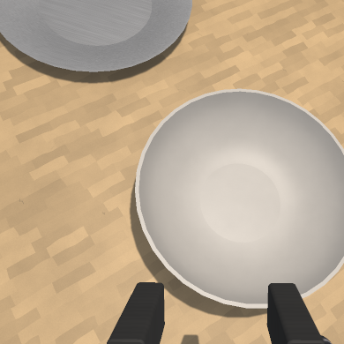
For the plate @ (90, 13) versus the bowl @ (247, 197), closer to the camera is the bowl.
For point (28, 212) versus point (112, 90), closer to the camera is point (28, 212).
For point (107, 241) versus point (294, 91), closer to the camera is point (107, 241).
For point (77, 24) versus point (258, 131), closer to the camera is point (258, 131).
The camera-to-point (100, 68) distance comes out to 35.2 centimetres.
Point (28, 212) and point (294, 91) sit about 29.9 centimetres from each other.
